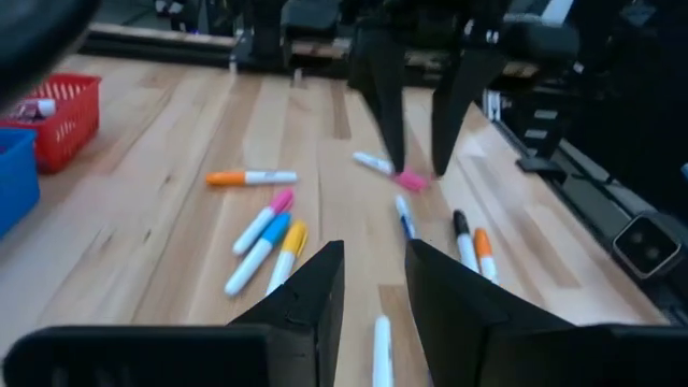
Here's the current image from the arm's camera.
[request] After a quarter turn to the right, which edge would the blue basket at column 19, row 192 be closer to, the bottom or top?
A) bottom B) top
[reply] B
[request] Hooking the red basket at column 68, row 129 and towing it rightward across the picture would take it which way, toward the centre or away from the centre?
A) away from the centre B) toward the centre
[reply] B
